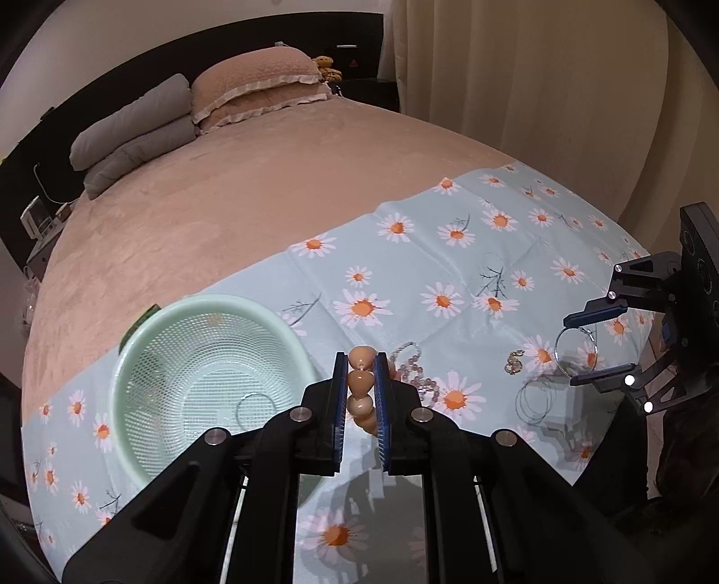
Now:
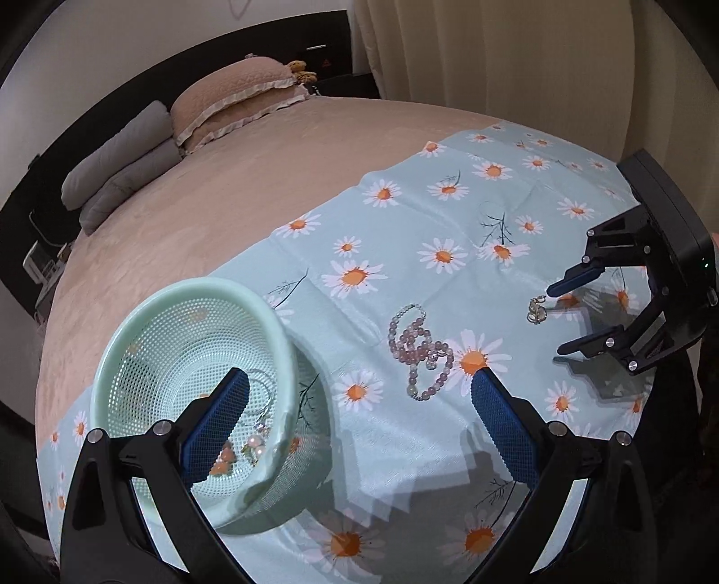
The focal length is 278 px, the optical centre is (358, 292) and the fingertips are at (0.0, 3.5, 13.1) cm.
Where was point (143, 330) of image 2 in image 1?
[161, 332]
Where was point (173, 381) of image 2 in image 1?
[184, 380]
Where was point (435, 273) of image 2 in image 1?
[433, 316]
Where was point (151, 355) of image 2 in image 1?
[165, 353]
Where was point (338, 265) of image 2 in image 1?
[349, 294]
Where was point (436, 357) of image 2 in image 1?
[424, 391]
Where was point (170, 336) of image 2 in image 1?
[186, 339]
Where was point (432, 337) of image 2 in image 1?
[424, 374]
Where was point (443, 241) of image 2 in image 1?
[444, 287]
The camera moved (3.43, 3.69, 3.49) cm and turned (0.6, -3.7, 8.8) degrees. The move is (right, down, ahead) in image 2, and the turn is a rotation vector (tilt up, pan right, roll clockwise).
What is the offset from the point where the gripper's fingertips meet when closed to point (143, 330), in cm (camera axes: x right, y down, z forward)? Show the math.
Same point in image 1: (161, 332)
Lens distortion: too large to triangulate
Estimated depth ~ 20.9 cm
Right of the camera ~ -21.1 cm
Down from the camera ~ 3.7 cm
Offset = (right, down, depth) - fingertips = (-21.1, 3.7, 20.9) - (0.0, 3.5, 13.1) = (-21.1, 0.2, 7.8) cm
Between the fingers? no
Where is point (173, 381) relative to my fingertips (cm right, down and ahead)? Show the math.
Same point in image 1: (184, 380)
Lens distortion: too large to triangulate
Estimated depth ~ 23.7 cm
Right of the camera ~ -19.9 cm
Down from the camera ~ 9.4 cm
Offset = (right, down, depth) - fingertips = (-19.9, 9.4, 23.7) - (0.0, 3.5, 13.1) = (-19.9, 5.9, 10.6) cm
Between the fingers? no
